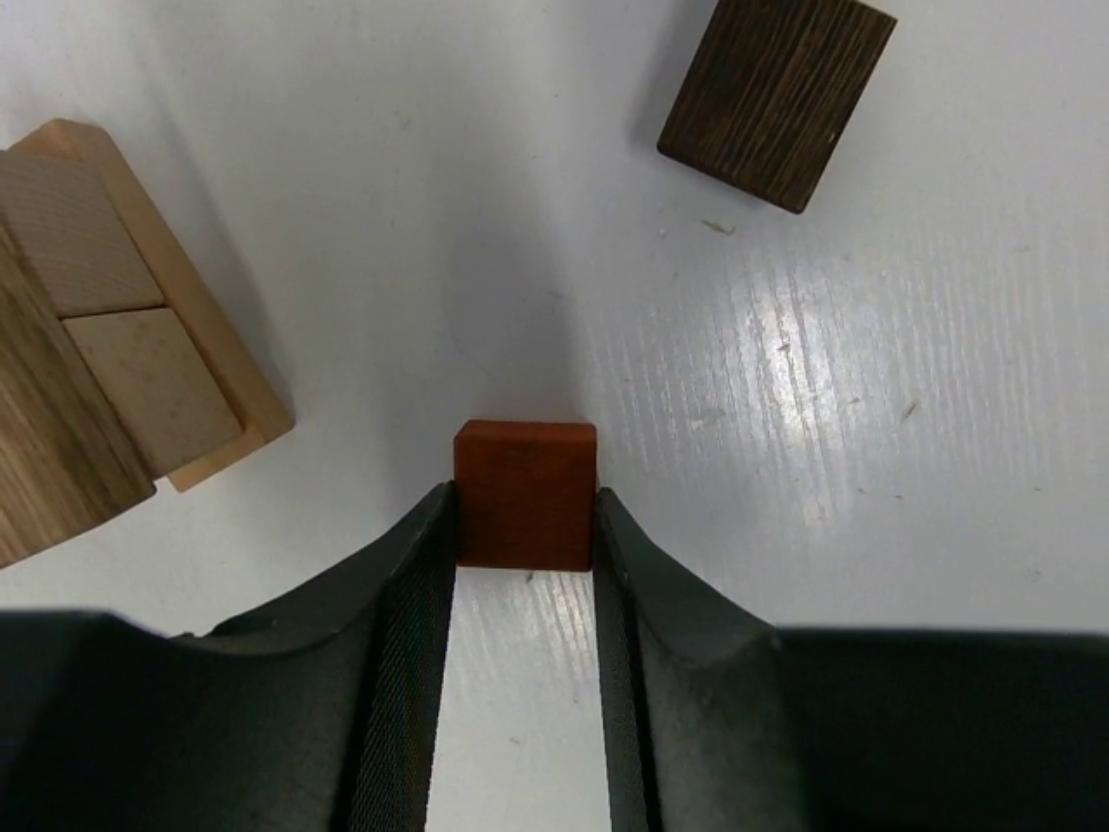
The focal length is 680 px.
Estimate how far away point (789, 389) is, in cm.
14.7
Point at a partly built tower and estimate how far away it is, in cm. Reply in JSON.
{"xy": [104, 364], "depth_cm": 11.3}
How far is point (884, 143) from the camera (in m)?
0.133
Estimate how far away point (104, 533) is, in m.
0.165
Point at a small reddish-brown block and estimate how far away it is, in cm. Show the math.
Location: (525, 494)
Opposite edges: (458, 493), (595, 498)
Apparent size = √((595 - 458)² + (498 - 493)²) = 137 px
Real size ≈ 2.8 cm
Distance = focal length × real size / apparent size = 680 × 2.8 / 137 = 13.9 cm
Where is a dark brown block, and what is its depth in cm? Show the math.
Location: (775, 96)
Opposite edges: (697, 48), (849, 118)
Apparent size = √((849 - 697)² + (118 - 48)²) = 167 px
Real size ≈ 2.9 cm
Distance = focal length × real size / apparent size = 680 × 2.9 / 167 = 11.8 cm
